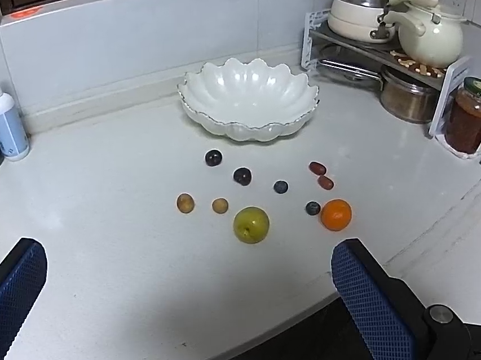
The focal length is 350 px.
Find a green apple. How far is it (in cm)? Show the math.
Position in the image: (251, 225)
Edge pixels: (251, 206), (251, 244)
Size in the image = 244 - 206 = 38 px
True size ≈ 5.1 cm
Distance from the camera = focal length × true size / size in the image = 350 × 5.1 / 38 = 47.0 cm
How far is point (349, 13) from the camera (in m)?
0.70
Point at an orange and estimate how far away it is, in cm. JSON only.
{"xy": [335, 214], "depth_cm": 44.7}
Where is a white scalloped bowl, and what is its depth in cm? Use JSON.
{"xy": [250, 105], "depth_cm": 74.2}
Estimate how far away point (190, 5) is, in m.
0.73
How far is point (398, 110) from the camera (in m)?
0.68
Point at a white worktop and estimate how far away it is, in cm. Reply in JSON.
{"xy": [92, 267], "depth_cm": 43.1}
